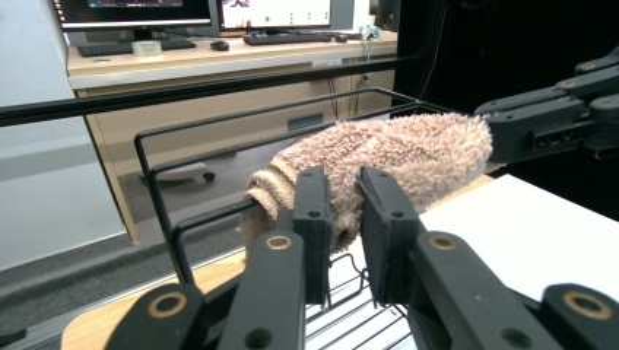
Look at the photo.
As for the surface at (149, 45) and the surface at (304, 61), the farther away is the surface at (304, 61).
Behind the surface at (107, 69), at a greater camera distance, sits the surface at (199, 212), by 49.2 centimeters.
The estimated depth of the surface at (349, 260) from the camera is 46.0 centimeters.
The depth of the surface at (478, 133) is 14.2 centimeters.
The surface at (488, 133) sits 14.3 centimeters from the camera.
